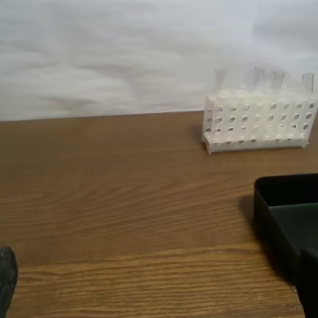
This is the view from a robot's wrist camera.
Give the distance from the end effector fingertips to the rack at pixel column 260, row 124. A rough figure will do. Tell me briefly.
0.41m in a straight line.

